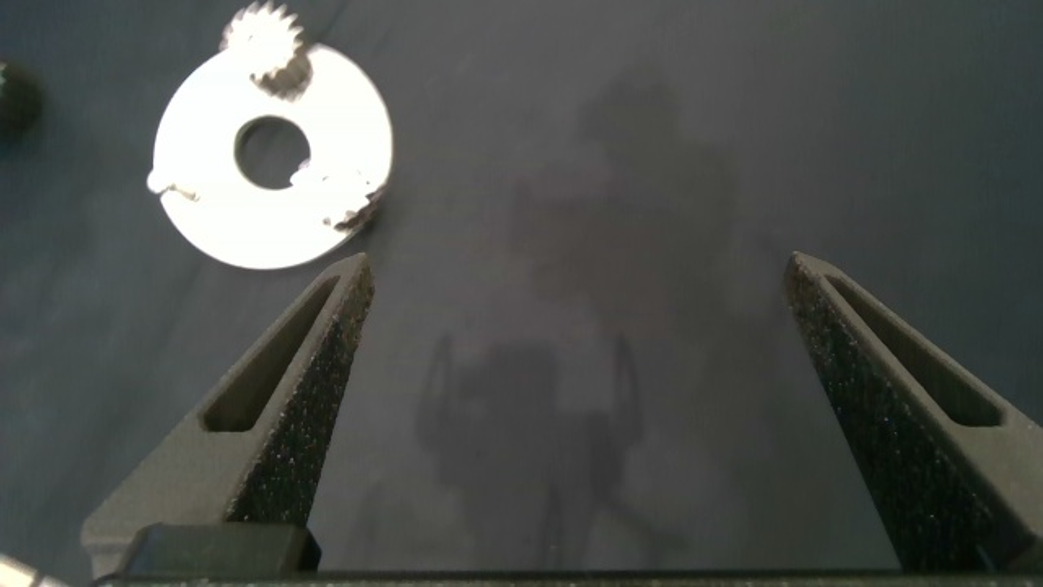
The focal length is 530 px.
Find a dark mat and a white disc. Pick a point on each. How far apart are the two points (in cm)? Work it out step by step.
Dark mat: at (685, 194), depth ≈ 32.5 cm
White disc: at (274, 155), depth ≈ 32.1 cm
Gap across the image ≈ 25.2 cm
Depth gap = 32.5 − 32.1 = 0.4 cm
Total distance = √(gap across the image² + depth gap²) = √(25.2² + 0.4²) = 25.2 cm
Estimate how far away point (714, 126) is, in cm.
32.9
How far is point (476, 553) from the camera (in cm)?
30.5
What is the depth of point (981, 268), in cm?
32.6
